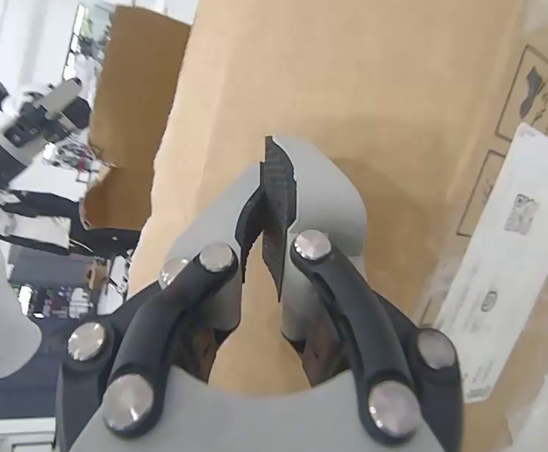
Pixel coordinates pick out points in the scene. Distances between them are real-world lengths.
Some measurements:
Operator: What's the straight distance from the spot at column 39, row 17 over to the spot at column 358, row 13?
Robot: 7686 mm
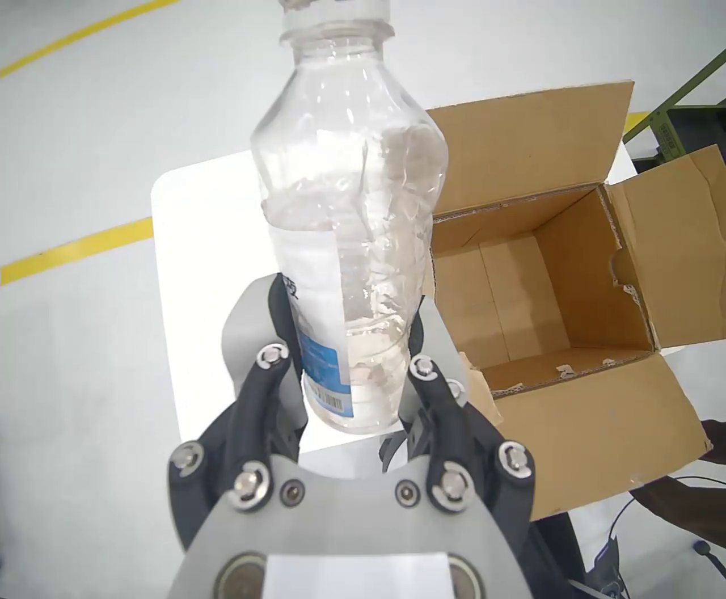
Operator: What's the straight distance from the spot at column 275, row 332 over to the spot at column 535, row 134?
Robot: 369 mm
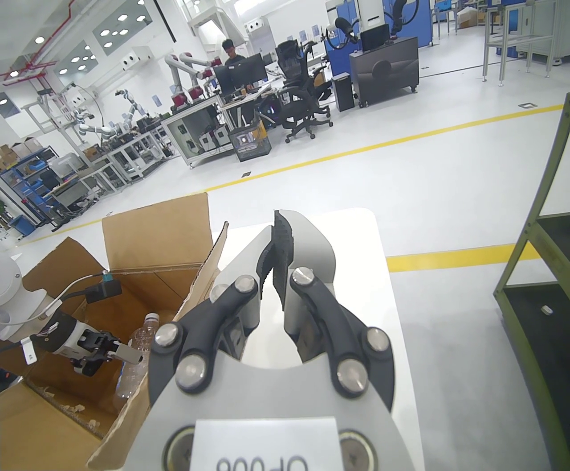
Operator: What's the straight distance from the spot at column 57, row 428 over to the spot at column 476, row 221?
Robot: 1653 mm
